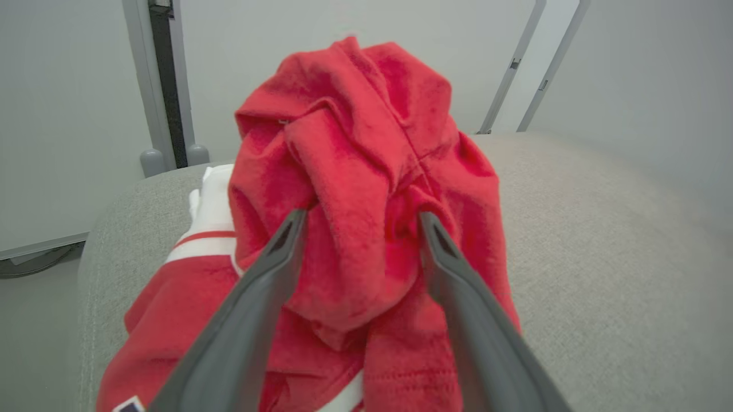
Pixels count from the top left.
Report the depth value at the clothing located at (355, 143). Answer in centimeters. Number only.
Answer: 10.5
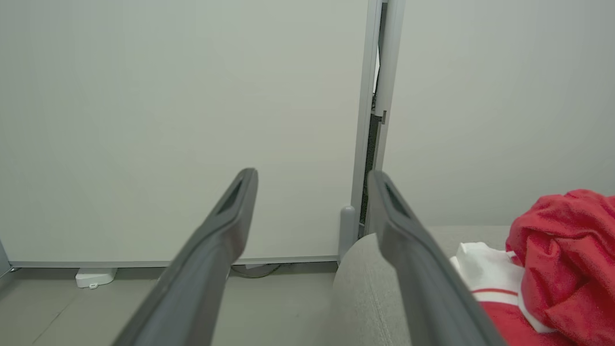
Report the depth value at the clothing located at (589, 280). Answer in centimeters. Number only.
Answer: 19.4
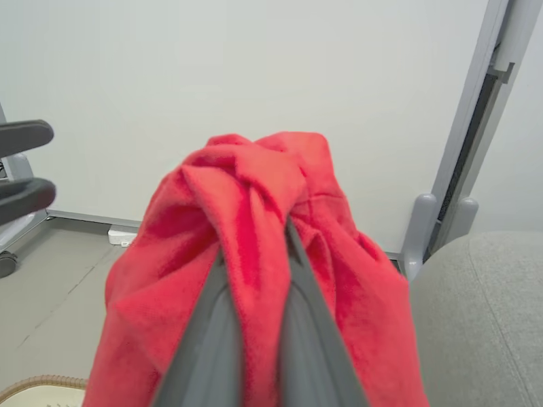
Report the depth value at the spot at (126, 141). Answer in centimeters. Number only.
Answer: 73.0
